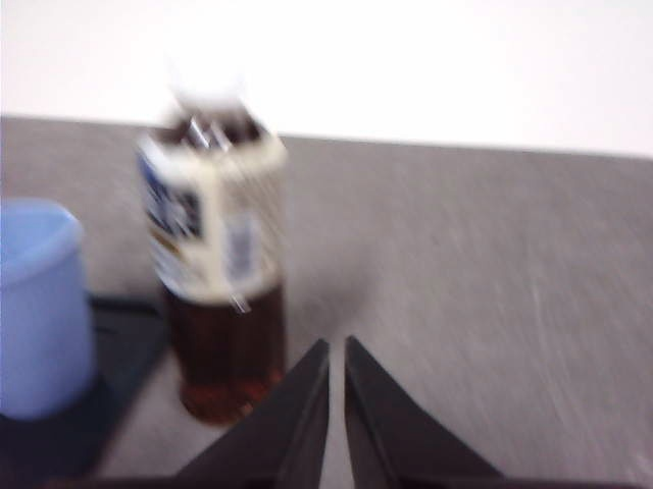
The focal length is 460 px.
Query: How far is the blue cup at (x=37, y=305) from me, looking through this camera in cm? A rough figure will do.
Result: It's about 23 cm away.
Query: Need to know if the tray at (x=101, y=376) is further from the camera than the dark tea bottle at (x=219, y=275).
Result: Yep.
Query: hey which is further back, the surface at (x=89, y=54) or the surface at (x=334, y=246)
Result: The surface at (x=89, y=54), I'd say.
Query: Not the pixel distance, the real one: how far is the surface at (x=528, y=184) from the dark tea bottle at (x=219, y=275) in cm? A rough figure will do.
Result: It's about 48 cm.
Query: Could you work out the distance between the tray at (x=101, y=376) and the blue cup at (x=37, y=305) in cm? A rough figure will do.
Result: Approximately 8 cm.
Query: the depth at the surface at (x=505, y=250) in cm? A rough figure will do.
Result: Around 45 cm.
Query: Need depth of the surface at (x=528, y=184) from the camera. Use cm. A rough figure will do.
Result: 58 cm from the camera.
